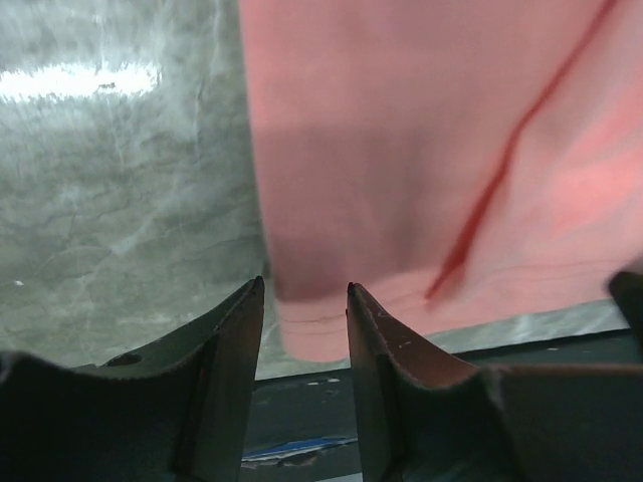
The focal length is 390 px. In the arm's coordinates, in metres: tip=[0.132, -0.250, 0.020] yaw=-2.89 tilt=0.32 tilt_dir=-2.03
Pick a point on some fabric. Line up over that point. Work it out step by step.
Fabric: at (449, 146)
Where the gripper would land: (300, 274)
Offset right in the image ≈ 0.053 m
Offset up in the image ≈ 0.049 m
Image right, in the arm's axes = (cos(yaw), sin(yaw)) = (cos(-2.89), sin(-2.89)) = (-0.969, -0.249)
Image up, in the arm's axes = (-sin(yaw), cos(yaw)) = (0.249, -0.969)
Move = offset right × image right + offset up × image up = 0.053 × (-0.969, -0.249) + 0.049 × (0.249, -0.969) = (-0.039, -0.061) m
Target = tip + move = (0.132, -0.250) + (-0.039, -0.061) = (0.093, -0.311) m
Length of the move = √((-0.039)² + (-0.061)²) = 0.072 m
Lined up already (within 0.02 m)? 0.072 ≥ 0.02, so no
